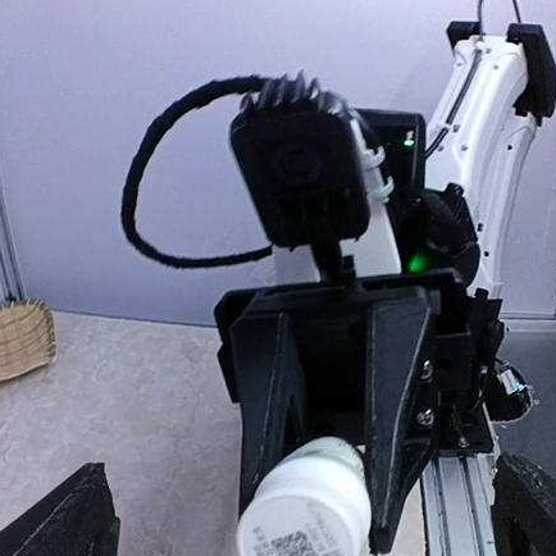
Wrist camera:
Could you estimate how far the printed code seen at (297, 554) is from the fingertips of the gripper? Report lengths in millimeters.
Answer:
About 18 millimeters
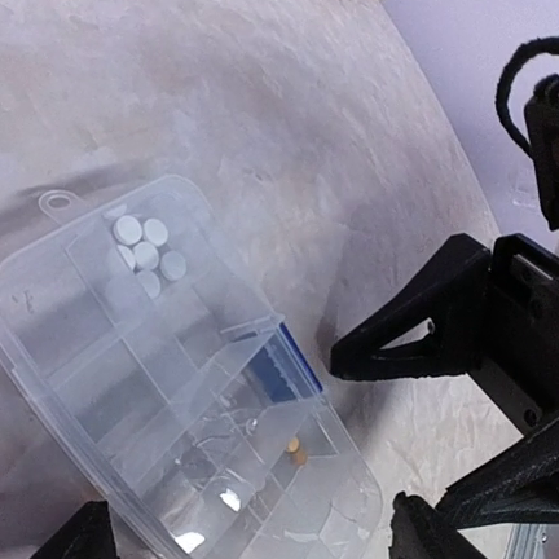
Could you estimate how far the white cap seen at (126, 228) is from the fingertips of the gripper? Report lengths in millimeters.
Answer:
About 86 millimeters
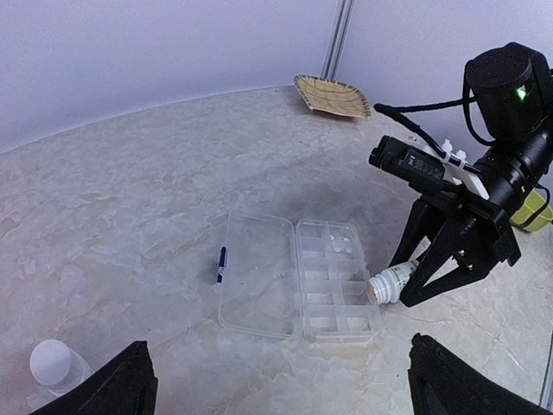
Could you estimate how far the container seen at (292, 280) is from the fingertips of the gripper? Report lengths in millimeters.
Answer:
About 180 millimeters
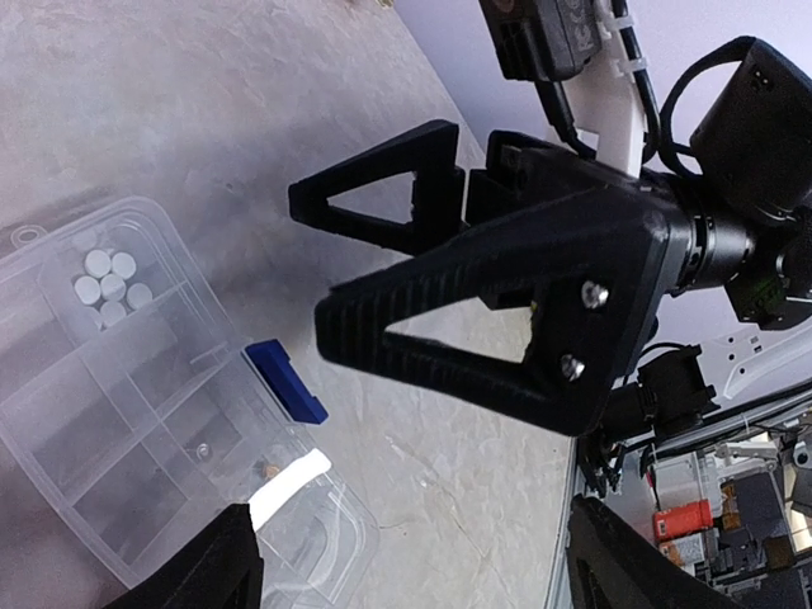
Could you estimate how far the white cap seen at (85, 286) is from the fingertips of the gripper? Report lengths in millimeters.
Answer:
About 109 millimeters
